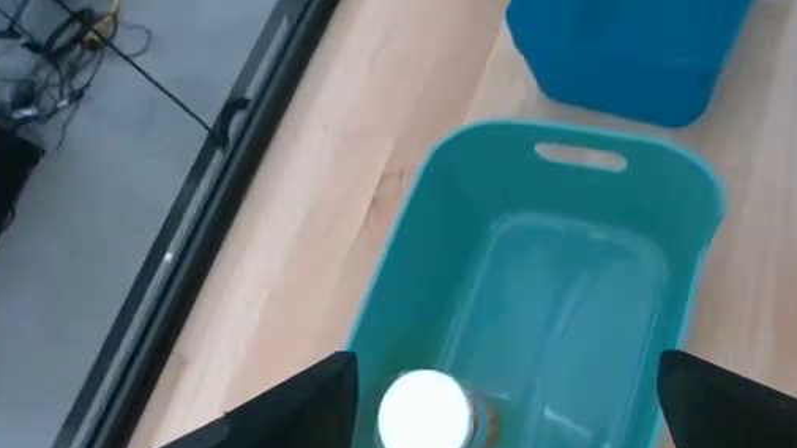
Q1. To push the blue bin at [624, 54] off the nearer of the photo's left and right edges, which side of it do I poke, right or left? Format: JSON
A1. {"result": "left"}

Q2. If every pixel's y were replaced by height minus y, which side would the blue bin at [624, 54] land on, right or left? Format: JSON
A2. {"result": "right"}

